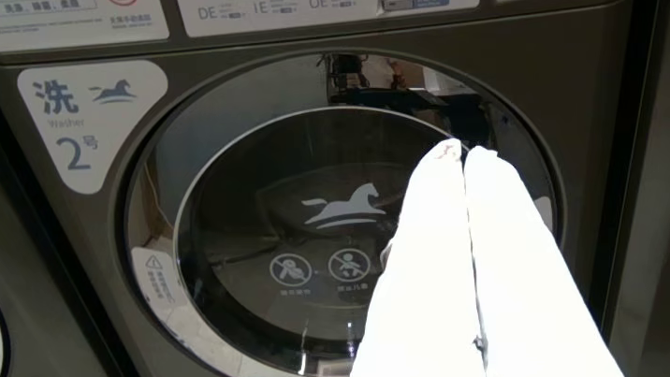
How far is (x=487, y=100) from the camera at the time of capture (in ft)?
2.16

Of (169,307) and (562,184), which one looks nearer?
(562,184)

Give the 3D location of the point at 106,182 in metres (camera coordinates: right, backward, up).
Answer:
(-0.249, -0.716, 0.006)

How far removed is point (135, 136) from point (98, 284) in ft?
0.81

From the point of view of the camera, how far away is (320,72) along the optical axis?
63.8 centimetres

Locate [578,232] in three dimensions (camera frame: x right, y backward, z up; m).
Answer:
(0.320, -0.776, -0.057)

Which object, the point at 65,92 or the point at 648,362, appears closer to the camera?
the point at 65,92

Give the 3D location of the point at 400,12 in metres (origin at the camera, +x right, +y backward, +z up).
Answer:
(0.064, -0.595, 0.169)

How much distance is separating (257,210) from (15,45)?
0.29 meters

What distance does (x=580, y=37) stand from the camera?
24.36 inches

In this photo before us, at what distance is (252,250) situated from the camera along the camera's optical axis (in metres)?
0.79

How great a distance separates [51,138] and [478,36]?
45.7 cm

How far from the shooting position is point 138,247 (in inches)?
30.45

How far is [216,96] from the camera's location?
25.77 inches

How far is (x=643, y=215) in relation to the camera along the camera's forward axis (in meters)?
0.75

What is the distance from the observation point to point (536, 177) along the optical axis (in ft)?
2.35

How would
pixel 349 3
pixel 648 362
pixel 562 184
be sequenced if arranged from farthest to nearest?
1. pixel 648 362
2. pixel 562 184
3. pixel 349 3

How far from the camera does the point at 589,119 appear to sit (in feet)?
2.22

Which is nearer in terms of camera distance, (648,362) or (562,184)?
(562,184)

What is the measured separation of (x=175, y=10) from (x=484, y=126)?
0.34 metres

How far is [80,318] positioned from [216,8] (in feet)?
1.71

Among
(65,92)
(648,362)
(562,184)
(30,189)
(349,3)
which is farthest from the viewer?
(648,362)

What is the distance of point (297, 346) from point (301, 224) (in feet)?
0.72
